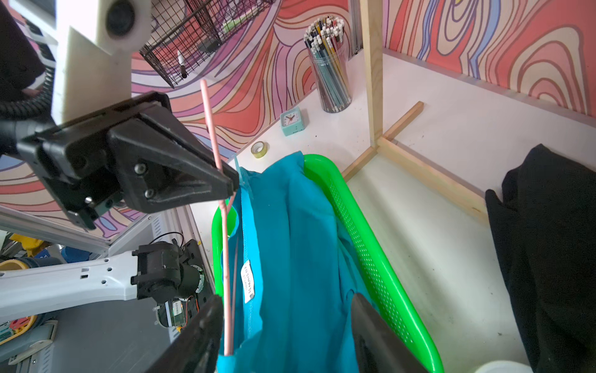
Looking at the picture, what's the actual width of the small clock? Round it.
0.06 m.

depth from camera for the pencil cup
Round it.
0.52 m.

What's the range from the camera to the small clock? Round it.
0.58 m.

